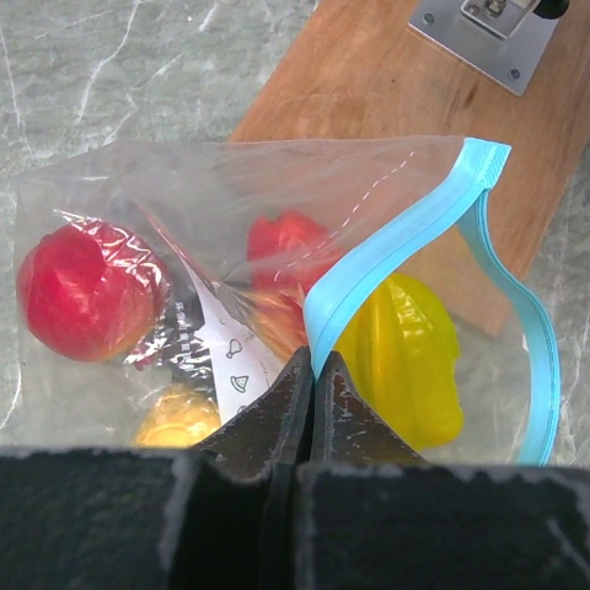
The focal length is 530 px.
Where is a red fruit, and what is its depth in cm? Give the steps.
Position in the image: (90, 277)
Edges: (40, 339), (141, 239)
Apparent span = √((141 − 40)² + (339 − 239)²) = 142 px
Actual span ≈ 7.4 cm
Depth = focal length × actual span / apparent span = 530 × 7.4 / 142 = 27.6 cm
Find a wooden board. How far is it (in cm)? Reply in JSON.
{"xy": [365, 82], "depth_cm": 36.8}
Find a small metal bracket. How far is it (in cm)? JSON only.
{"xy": [492, 31], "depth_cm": 39.1}
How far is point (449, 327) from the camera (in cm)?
23.7
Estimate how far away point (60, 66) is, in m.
0.336
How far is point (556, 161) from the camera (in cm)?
39.1
